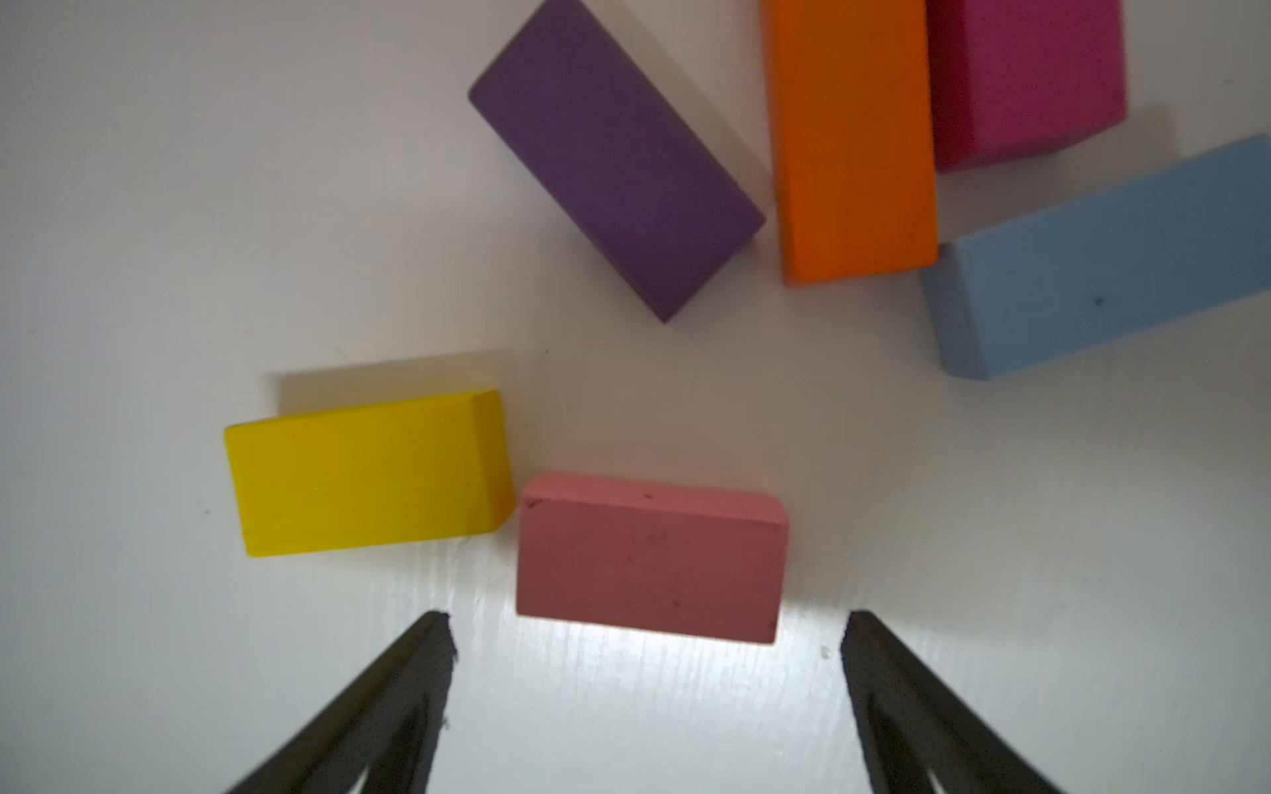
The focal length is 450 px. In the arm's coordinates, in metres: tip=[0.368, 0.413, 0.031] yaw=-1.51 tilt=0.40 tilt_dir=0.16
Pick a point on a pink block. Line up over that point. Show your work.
Pink block: pixel (649, 557)
Spot straight below the gripper: (642, 628)
Gap right in the image ≈ 0.001 m
Gap up in the image ≈ 0.016 m
Image right, in the arm's axes = (cos(yaw), sin(yaw)) = (cos(-1.51), sin(-1.51)) = (0.061, -0.998)
Image up, in the arm's axes = (-sin(yaw), cos(yaw)) = (0.998, 0.061)
Move = gap right · image right + gap up · image up = 0.001 · (0.061, -0.998) + 0.016 · (0.998, 0.061) = (0.016, 0.000) m
Target = tip + move = (0.368, 0.413) + (0.016, 0.000) = (0.384, 0.413) m
Distance to move = √(0.016² + 0.000²) = 0.016 m
Lined up before the move (within 0.02 m)? 0.016 < 0.02, so yes
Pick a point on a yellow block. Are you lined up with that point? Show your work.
Yellow block: pixel (365, 474)
Spot straight below the gripper: (642, 628)
Gap right in the image ≈ -0.063 m
Gap up in the image ≈ 0.033 m
Image right, in the arm's axes = (cos(yaw), sin(yaw)) = (cos(-1.51), sin(-1.51)) = (0.061, -0.998)
Image up, in the arm's axes = (-sin(yaw), cos(yaw)) = (0.998, 0.061)
Move = gap right · image right + gap up · image up = -0.063 · (0.061, -0.998) + 0.033 · (0.998, 0.061) = (0.029, 0.065) m
Target = tip + move = (0.368, 0.413) + (0.029, 0.065) = (0.397, 0.478) m
Distance to move = √(0.029² + 0.065²) = 0.071 m
Lined up (within 0.02 m)? 0.071 ≥ 0.02, so no
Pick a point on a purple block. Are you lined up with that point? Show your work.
Purple block: pixel (615, 154)
Spot straight below the gripper: (642, 628)
Gap right in the image ≈ -0.006 m
Gap up in the image ≈ 0.097 m
Image right, in the arm's axes = (cos(yaw), sin(yaw)) = (cos(-1.51), sin(-1.51)) = (0.061, -0.998)
Image up, in the arm's axes = (-sin(yaw), cos(yaw)) = (0.998, 0.061)
Move = gap right · image right + gap up · image up = -0.006 · (0.061, -0.998) + 0.097 · (0.998, 0.061) = (0.096, 0.012) m
Target = tip + move = (0.368, 0.413) + (0.096, 0.012) = (0.464, 0.425) m
Distance to move = √(0.096² + 0.012²) = 0.097 m
Lined up (within 0.02 m)? 0.097 ≥ 0.02, so no
